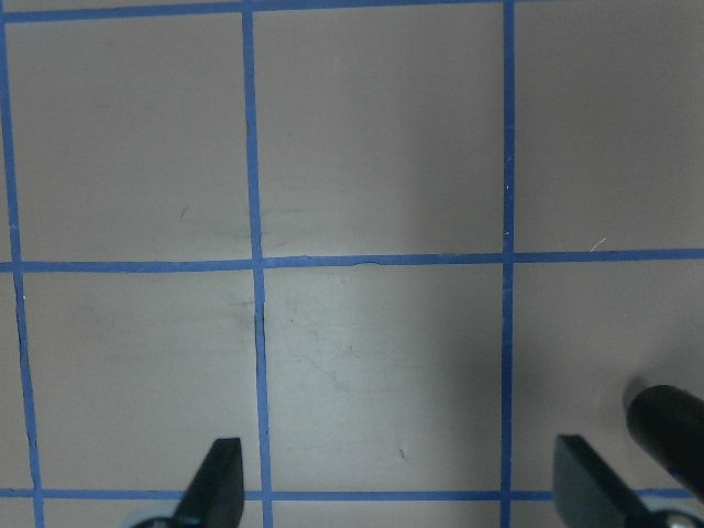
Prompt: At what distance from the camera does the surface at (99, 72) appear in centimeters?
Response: 48.3 centimeters.

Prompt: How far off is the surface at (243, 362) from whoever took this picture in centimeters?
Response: 50.5 centimeters.

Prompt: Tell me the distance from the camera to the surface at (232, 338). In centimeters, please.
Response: 50.3 centimeters.

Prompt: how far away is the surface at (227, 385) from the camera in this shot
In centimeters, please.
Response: 50.8 centimeters.

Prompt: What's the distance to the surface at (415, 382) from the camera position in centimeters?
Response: 50.1 centimeters.

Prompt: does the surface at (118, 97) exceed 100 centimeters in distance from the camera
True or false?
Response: False.

